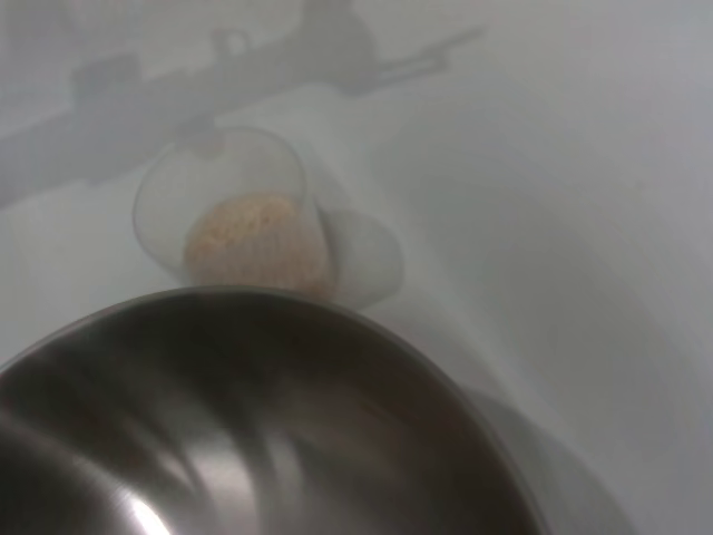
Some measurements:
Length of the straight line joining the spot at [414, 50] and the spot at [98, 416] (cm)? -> 26.2 centimeters.
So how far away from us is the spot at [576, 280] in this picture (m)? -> 0.299 meters.
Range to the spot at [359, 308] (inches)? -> 12.3 inches.
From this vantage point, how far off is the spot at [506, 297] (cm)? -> 30.1 centimeters.
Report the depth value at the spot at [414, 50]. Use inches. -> 15.5 inches.
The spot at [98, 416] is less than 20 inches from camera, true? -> Yes.
